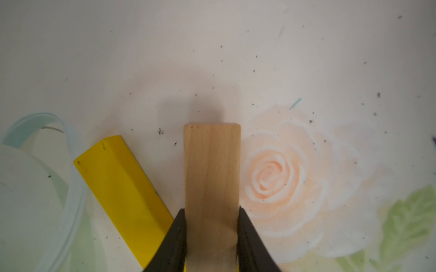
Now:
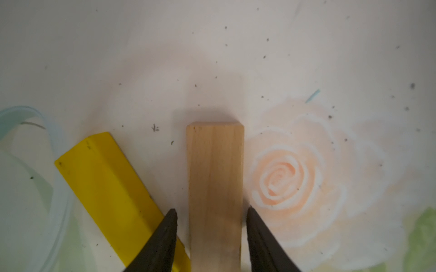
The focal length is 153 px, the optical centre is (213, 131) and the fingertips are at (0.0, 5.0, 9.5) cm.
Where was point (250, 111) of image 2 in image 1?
[243, 116]
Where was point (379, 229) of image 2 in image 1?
[357, 219]
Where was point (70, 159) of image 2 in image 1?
[87, 158]
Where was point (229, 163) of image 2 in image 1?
[226, 162]
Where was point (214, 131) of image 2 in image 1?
[212, 131]
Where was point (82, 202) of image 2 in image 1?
[98, 196]
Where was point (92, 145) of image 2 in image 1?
[107, 146]
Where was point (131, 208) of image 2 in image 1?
[139, 201]
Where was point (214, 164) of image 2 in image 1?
[211, 163]
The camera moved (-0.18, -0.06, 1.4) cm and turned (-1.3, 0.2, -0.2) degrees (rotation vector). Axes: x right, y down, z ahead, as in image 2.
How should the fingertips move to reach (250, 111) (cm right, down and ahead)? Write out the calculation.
Match in image 1: (243, 116)
Lens distortion: small
Without the rotation = (243, 116) rotated by (1.3, -0.2, 0.2) degrees = (243, 113)
Disparity in x = 243 - 250 = -7 px, too small to triangulate
Depth ~ 8.7 cm
Right of the camera = (x - centre x) * depth / focal length = (250 - 213) * 8.7 / 153 = 2.1 cm
Down from the camera = (y - centre y) * depth / focal length = (111 - 131) * 8.7 / 153 = -1.1 cm
Offset = (right, down, depth) - fingertips = (2.1, -1.1, 8.7) - (0.0, 5.0, 9.5) = (2.1, -6.1, -0.8) cm
Between the fingers? no
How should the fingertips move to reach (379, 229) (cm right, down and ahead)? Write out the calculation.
Match in image 1: (357, 219)
Lens distortion: small
Without the rotation = (357, 219) rotated by (1.3, -0.2, 0.2) degrees = (354, 215)
Disparity in x = 354 - 379 = -25 px
Pixels from centre = 354 - 213 = 141 px
Depth = (focal length * move right - pixels from centre * move ahead) / disparity = (153 * (-0.18) - 141 * 1.4) / (-25) = (-27.54 - 197.4) / (-25) = -224.94 / (-25) = 9.0 cm
Right of the camera ~ 9.8 cm
Down from the camera ~ 5.4 cm
Offset = (right, down, depth) - fingertips = (9.8, 5.4, 9.0) - (0.0, 5.0, 9.5) = (9.8, 0.4, -0.5) cm
Between the fingers? no
